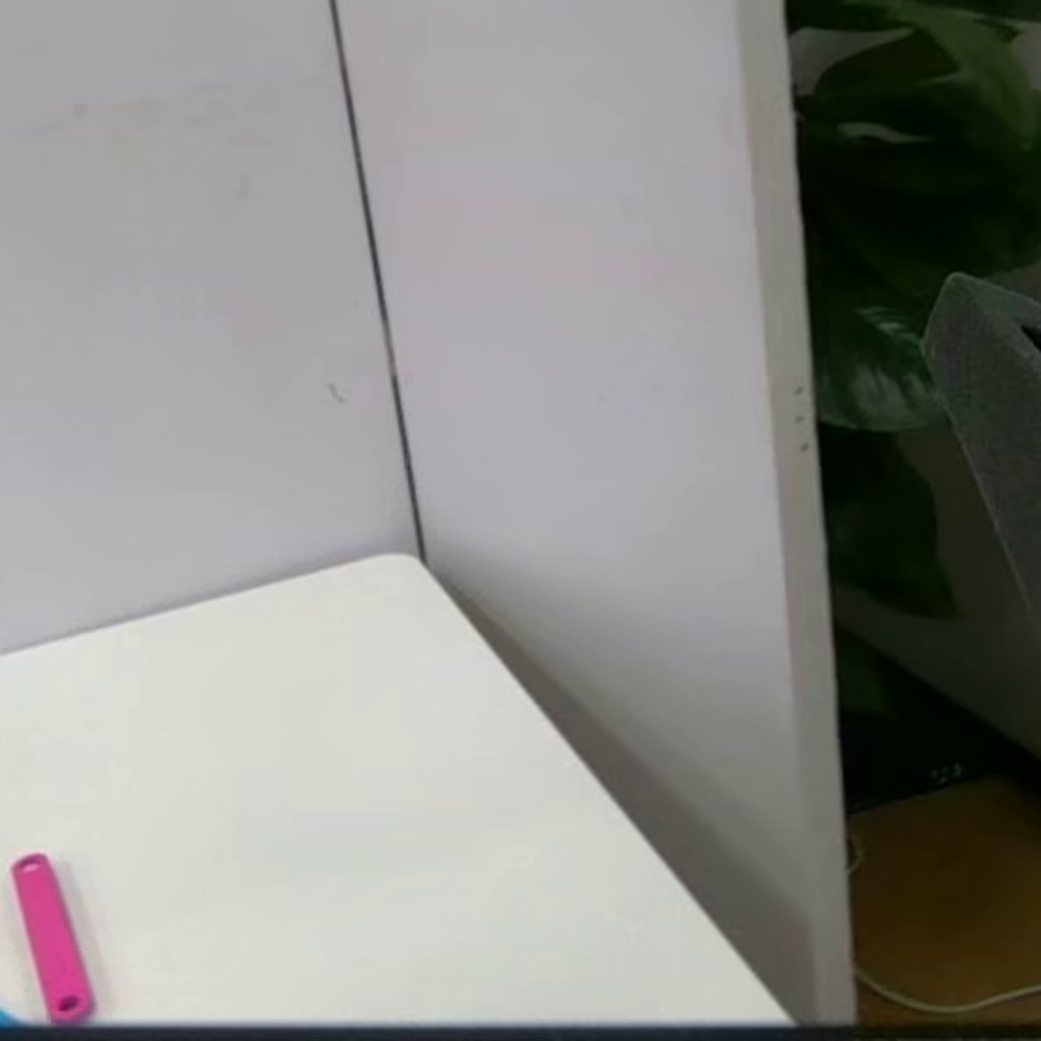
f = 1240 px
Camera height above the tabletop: 41.0 centimeters.
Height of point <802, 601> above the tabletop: 9.4 centimeters.
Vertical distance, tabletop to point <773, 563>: 11.6 centimeters.
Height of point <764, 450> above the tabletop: 17.7 centimeters.
